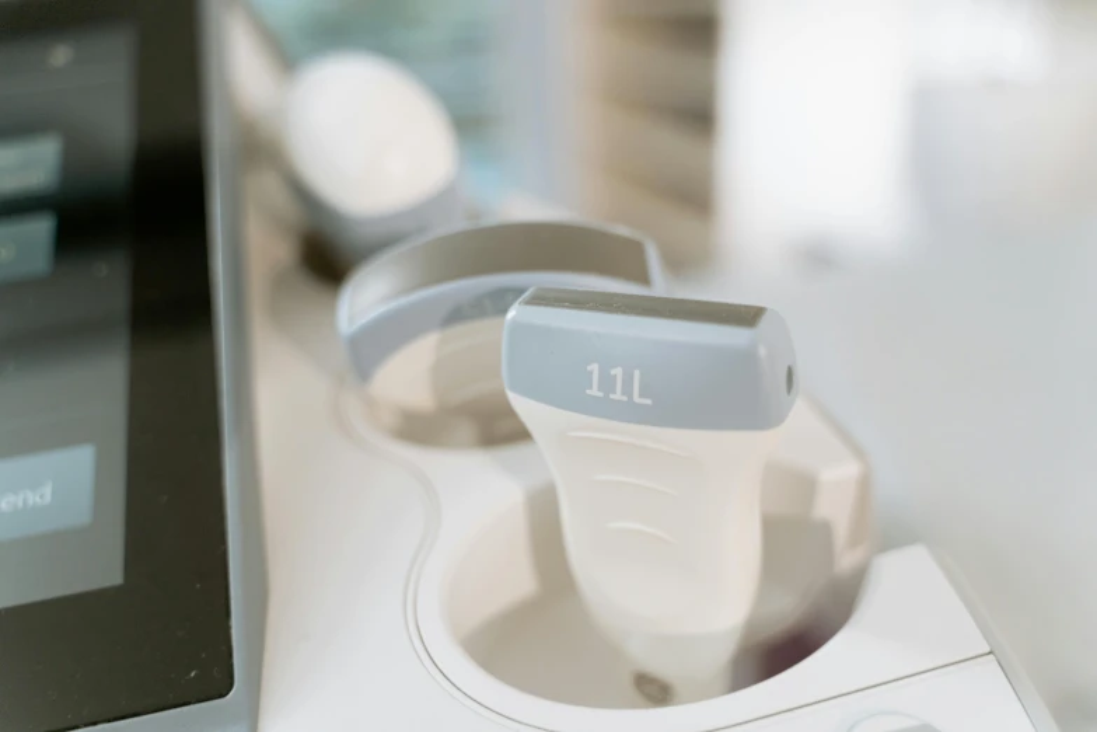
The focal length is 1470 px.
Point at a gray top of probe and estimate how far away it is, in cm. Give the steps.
Location: (652, 358)
Endpoints: (503, 341), (797, 377)
Size in pixels = sqrt((797 - 503)^2 + (377 - 341)^2) = 296 px
Real size: about 5.1 cm
Distance = focal length * real size / size in pixels = 1470 * 5.1 / 296 = 25.3 cm
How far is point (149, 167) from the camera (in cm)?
36.1
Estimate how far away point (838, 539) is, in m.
0.318
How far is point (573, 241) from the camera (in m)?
0.321
